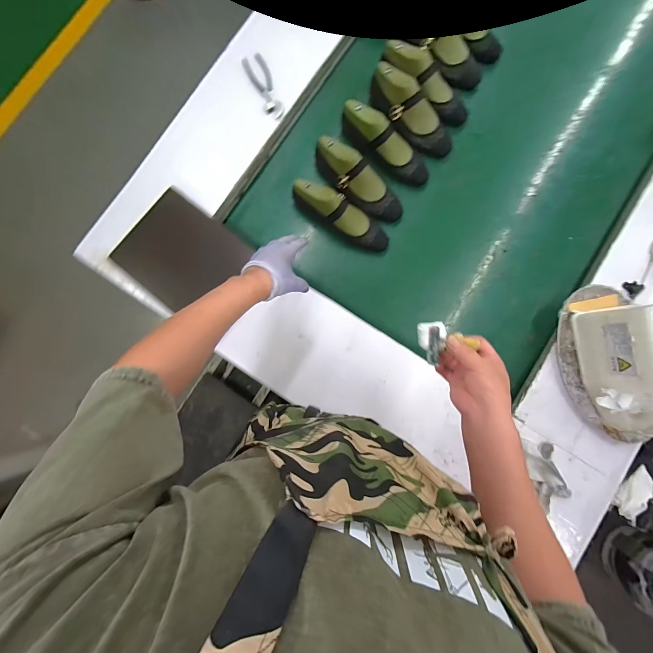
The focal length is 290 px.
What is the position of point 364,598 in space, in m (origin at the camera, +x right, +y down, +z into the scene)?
(0.022, 0.153, 0.166)

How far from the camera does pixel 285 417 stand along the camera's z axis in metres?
0.550

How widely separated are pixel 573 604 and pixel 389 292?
0.627m

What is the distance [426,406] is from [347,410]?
0.176 meters

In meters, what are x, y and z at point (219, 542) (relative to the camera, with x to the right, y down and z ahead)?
(-0.069, 0.139, 0.190)

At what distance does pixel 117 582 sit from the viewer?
0.161 m

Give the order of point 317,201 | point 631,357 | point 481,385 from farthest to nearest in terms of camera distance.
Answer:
point 317,201 > point 631,357 > point 481,385

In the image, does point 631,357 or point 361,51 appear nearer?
point 631,357

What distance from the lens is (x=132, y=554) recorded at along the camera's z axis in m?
0.174

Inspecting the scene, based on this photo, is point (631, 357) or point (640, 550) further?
point (640, 550)

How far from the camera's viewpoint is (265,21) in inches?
31.67

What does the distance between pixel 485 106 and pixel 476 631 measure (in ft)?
3.539

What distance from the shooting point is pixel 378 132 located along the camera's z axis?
2.318 feet

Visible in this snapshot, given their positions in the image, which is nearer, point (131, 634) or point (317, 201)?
point (131, 634)

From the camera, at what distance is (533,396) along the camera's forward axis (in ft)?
2.121

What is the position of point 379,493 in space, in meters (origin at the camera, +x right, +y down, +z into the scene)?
(0.046, 0.144, 0.254)

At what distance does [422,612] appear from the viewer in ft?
0.578

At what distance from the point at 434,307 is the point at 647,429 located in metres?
0.479

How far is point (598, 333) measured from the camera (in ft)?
1.909

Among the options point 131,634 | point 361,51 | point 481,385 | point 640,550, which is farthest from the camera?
point 640,550

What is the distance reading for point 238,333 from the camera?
26.62 inches

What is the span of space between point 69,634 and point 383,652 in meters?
0.149

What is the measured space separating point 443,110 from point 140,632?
100.8 centimetres
